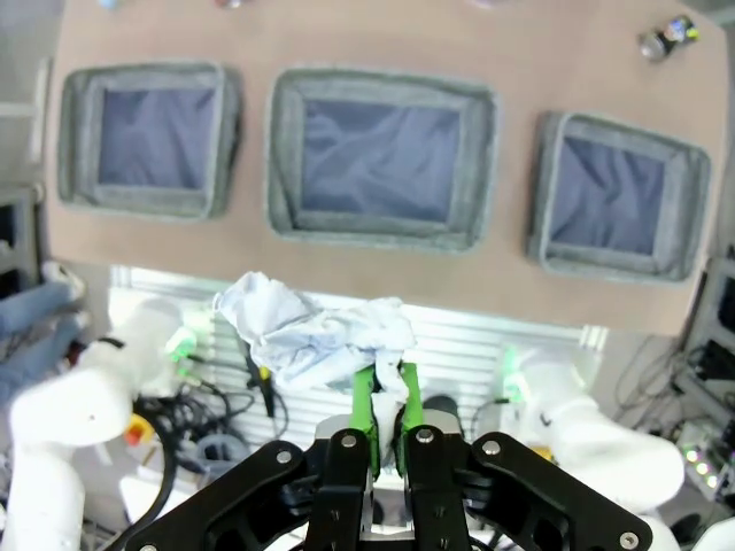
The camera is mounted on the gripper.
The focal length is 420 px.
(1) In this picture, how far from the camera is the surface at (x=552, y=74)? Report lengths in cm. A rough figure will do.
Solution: I'd estimate 52 centimetres.
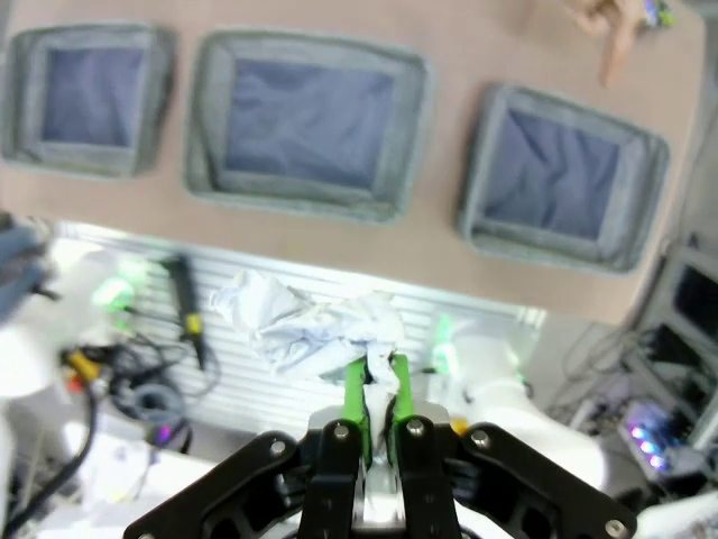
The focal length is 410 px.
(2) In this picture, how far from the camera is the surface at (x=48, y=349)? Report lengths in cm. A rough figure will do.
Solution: I'd estimate 48 centimetres.
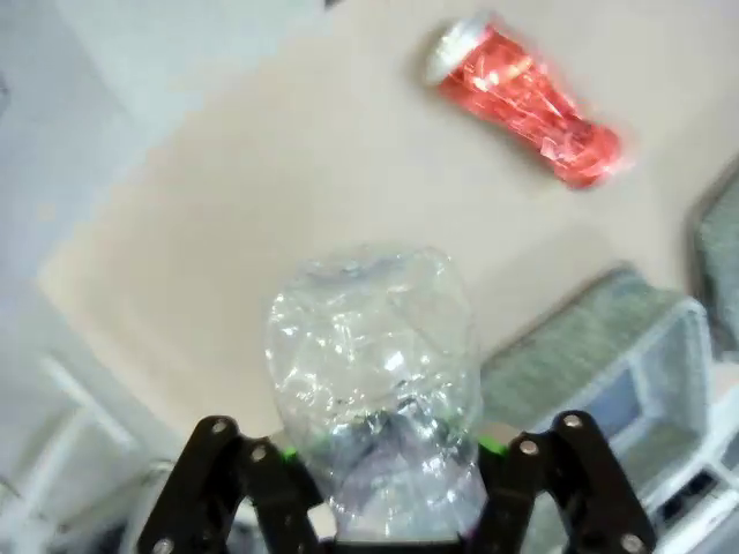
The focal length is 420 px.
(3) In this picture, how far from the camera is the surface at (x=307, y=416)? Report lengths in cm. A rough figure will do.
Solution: I'd estimate 11 centimetres.
